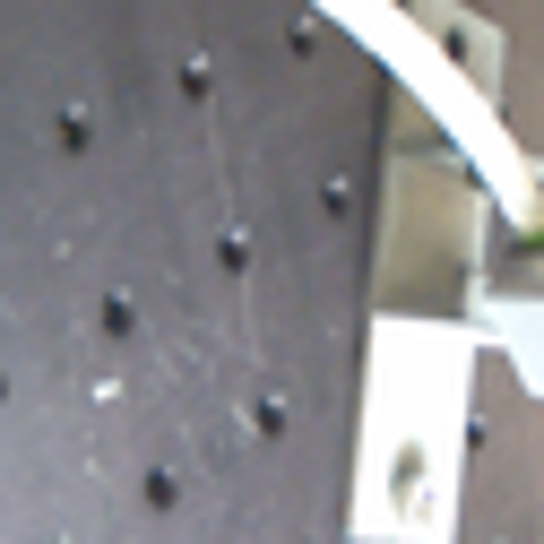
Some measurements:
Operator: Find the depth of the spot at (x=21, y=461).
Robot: 14.3cm
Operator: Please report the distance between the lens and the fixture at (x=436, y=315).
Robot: 17.0cm
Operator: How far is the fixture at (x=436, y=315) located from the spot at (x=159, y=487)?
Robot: 5.7cm
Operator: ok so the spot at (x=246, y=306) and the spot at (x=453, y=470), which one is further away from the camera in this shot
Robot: the spot at (x=453, y=470)
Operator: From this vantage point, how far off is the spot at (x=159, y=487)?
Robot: 16.0cm
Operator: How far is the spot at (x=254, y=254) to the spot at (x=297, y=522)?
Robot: 4.0cm
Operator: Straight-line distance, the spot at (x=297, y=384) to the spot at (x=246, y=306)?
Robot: 1.6cm
